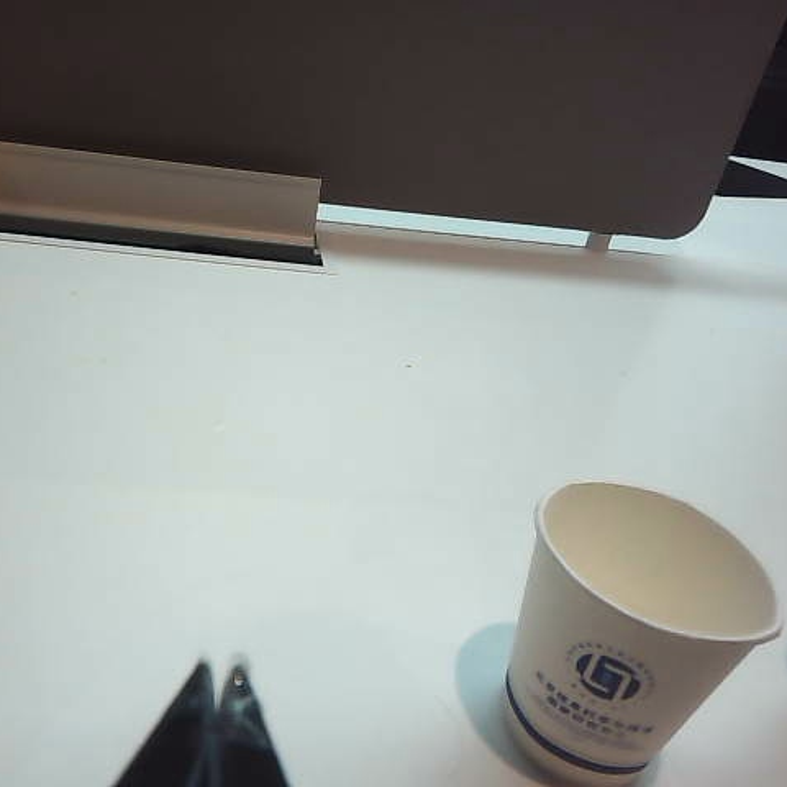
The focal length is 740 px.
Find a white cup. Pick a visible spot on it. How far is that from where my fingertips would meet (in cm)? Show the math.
Where the fingertips would meet: at (218, 693), depth: about 9.5 cm
White cup: at (614, 622), depth: about 21.6 cm
Ahead = object depth - fingertip depth = 21.6 - 9.5 = 12.1 cm
Right of the fingertips: about 10.3 cm
Down from the fingertips: about 2.8 cm
Straight-line distance = sqrt(ahead^2 + right^2 + down^2) = sqrt(12.1^2 + 10.3^2 + 2.8^2) = 16.1 cm
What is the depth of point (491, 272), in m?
0.719
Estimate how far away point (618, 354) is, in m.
0.585
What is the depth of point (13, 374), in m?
0.447
